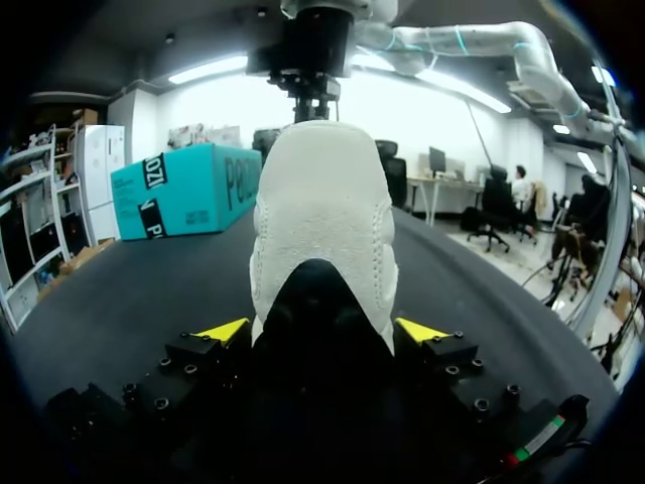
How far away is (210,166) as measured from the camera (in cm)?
29.5

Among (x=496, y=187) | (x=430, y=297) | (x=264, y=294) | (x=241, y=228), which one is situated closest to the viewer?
(x=264, y=294)

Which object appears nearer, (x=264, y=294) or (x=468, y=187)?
(x=264, y=294)

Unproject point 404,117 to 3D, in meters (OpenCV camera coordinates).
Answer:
(1.252, -1.995, 2.654)

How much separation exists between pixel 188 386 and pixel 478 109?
4755 mm

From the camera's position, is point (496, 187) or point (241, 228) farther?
point (496, 187)

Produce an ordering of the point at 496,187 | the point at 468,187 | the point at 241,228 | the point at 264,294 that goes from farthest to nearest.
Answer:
the point at 468,187 → the point at 496,187 → the point at 241,228 → the point at 264,294

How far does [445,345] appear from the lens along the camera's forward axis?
0.066 m

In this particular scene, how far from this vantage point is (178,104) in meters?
2.273

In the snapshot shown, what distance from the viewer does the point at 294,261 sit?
88 millimetres

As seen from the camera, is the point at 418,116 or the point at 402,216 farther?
the point at 418,116

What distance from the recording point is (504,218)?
213.2 centimetres

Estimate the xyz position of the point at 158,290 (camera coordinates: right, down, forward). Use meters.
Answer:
(-0.173, 0.046, 0.172)

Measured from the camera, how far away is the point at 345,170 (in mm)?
89

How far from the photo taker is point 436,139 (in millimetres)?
2791

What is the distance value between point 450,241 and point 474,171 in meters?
3.964

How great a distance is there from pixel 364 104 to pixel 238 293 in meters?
3.271

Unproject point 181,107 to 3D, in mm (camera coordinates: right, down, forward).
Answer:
(-2276, -2260, 2303)

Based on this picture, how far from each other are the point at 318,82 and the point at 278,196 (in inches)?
6.65

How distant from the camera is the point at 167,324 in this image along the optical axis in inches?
5.15

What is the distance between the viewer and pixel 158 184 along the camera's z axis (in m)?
0.289

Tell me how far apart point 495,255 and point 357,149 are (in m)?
2.813

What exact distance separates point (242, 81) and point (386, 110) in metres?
2.221
